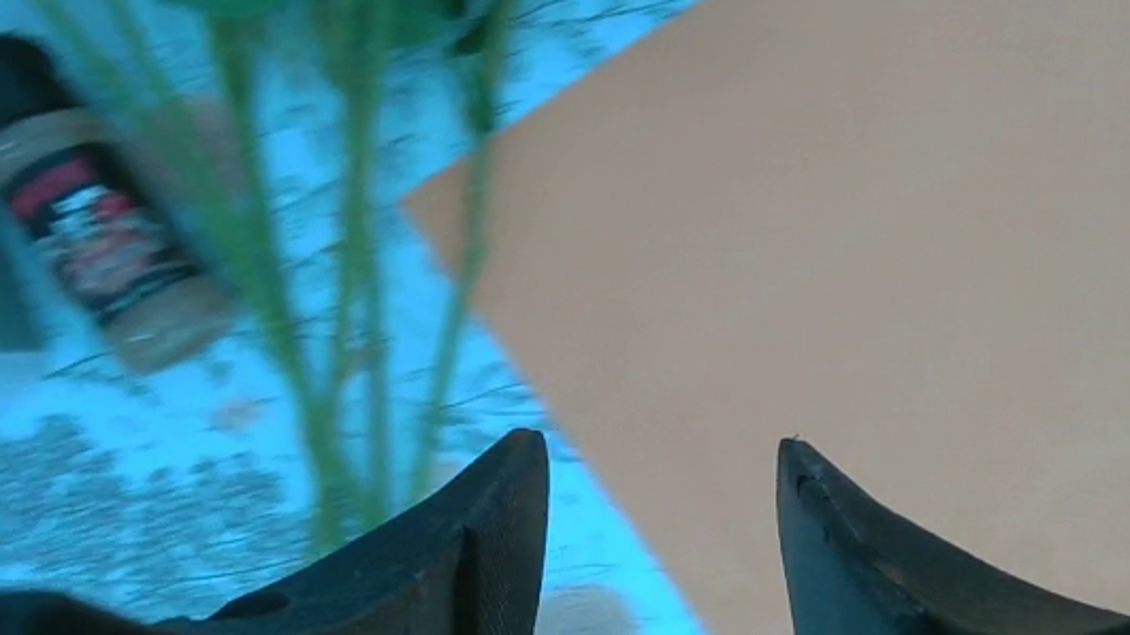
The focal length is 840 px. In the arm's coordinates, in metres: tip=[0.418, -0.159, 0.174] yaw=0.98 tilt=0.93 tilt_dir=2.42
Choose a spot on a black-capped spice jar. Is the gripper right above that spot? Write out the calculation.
Black-capped spice jar: pixel (52, 165)
Going straight down, the gripper lands at: (593, 421)
Gap right in the picture ≈ -0.164 m
Gap up in the picture ≈ 0.079 m
Picture right, in the arm's axes = (cos(yaw), sin(yaw)) = (cos(0.98), sin(0.98)) = (0.557, 0.830)
Picture up, in the arm's axes = (-sin(yaw), cos(yaw)) = (-0.830, 0.557)
Move = gap right × picture right + gap up × picture up = -0.164 × (0.557, 0.830) + 0.079 × (-0.830, 0.557) = (-0.157, -0.092) m
New position = tip + move = (0.418, -0.159) + (-0.157, -0.092) = (0.261, -0.251) m
Length of the move = √((-0.157)² + (-0.092)²) = 0.182 m
Lined up (within 0.02 m)? 0.182 ≥ 0.02, so no
